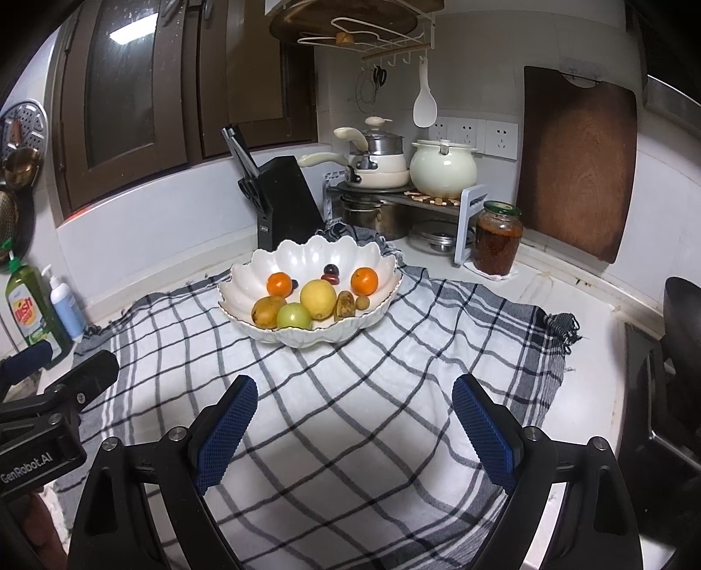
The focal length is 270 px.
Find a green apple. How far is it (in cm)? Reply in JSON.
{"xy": [294, 316], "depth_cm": 35.3}
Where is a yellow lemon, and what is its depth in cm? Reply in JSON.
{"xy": [318, 299], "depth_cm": 37.8}
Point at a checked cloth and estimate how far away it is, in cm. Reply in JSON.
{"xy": [373, 394], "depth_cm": 29.9}
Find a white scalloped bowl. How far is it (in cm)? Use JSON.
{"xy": [246, 285], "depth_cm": 44.5}
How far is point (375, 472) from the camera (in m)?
0.219
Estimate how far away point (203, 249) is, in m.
0.585
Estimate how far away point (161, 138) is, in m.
0.411
